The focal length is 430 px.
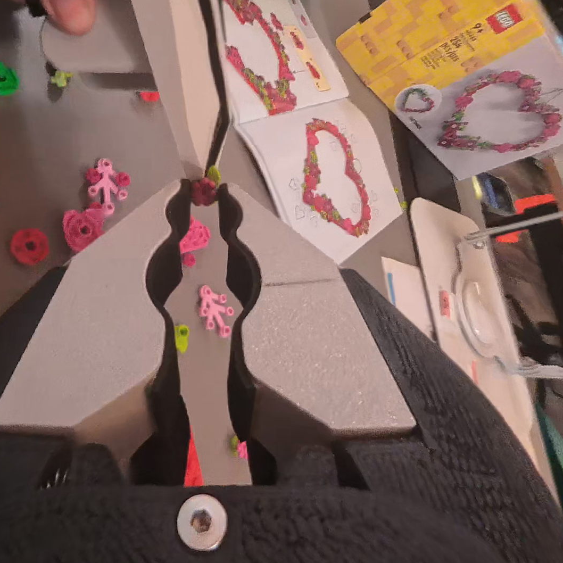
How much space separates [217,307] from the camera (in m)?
0.240

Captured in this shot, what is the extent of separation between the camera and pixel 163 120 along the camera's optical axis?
24.1 cm

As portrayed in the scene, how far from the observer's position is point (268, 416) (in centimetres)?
7.5

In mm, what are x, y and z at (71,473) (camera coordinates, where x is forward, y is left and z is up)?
(58, 29, -26)

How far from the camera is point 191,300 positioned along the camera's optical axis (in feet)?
0.762

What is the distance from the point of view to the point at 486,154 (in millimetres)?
518

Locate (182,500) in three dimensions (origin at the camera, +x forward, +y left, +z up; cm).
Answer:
(5.5, 1.3, -2.6)

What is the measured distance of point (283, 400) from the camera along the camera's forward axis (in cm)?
7.2

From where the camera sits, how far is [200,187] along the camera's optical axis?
0.143 meters

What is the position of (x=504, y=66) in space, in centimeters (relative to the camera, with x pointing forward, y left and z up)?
(41.4, -19.8, 20.1)

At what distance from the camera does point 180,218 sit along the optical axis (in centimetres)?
12.4

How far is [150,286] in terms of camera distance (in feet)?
0.296
